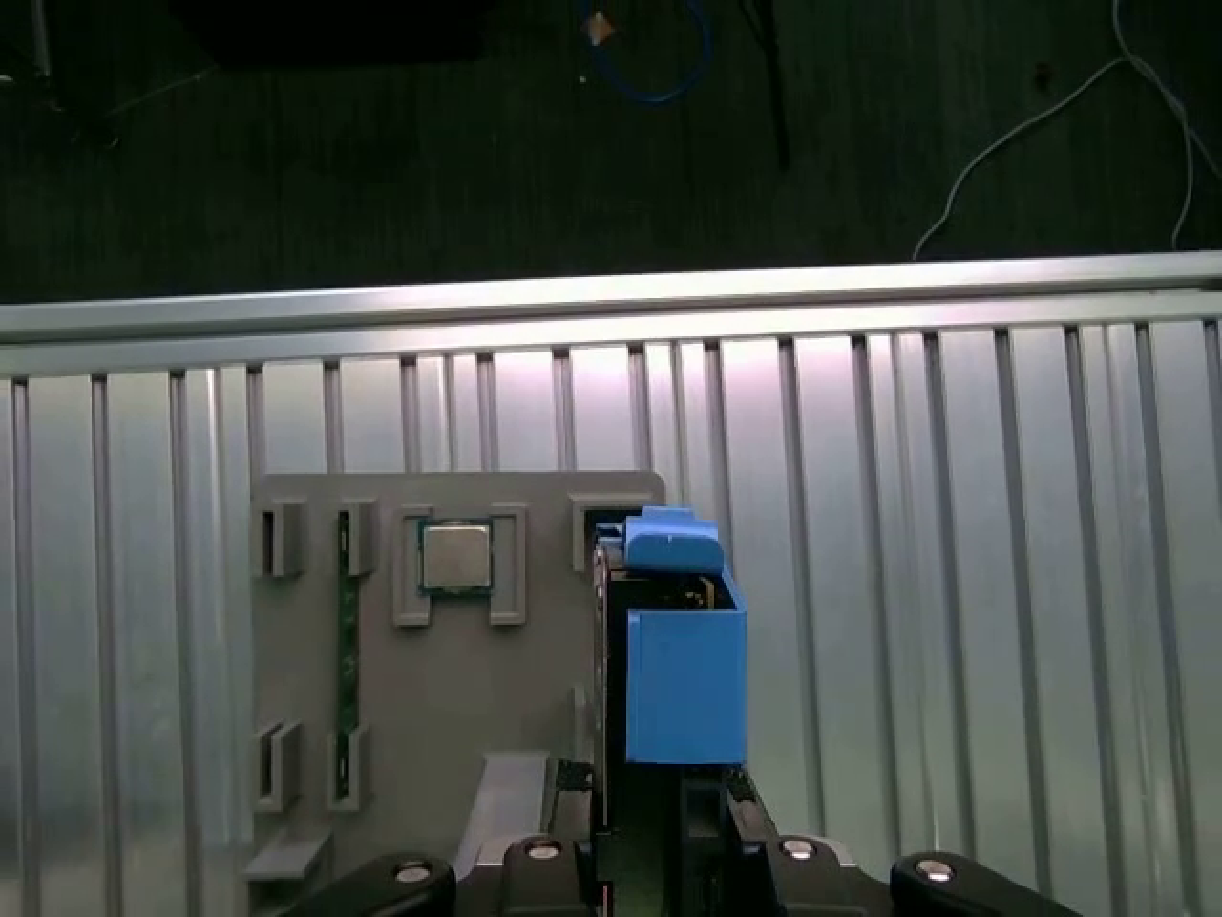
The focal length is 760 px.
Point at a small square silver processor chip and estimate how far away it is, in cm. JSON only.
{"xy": [455, 549], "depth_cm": 36.2}
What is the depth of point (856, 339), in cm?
40.5
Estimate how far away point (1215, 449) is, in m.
0.406
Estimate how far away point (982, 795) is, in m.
0.392
